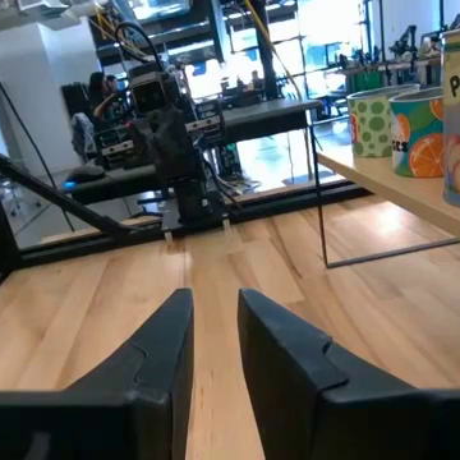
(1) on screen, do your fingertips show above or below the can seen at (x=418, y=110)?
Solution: below
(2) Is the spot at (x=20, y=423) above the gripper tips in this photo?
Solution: no
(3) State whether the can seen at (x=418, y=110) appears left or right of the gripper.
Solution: right
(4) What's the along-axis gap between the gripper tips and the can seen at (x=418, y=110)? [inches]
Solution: 8.5
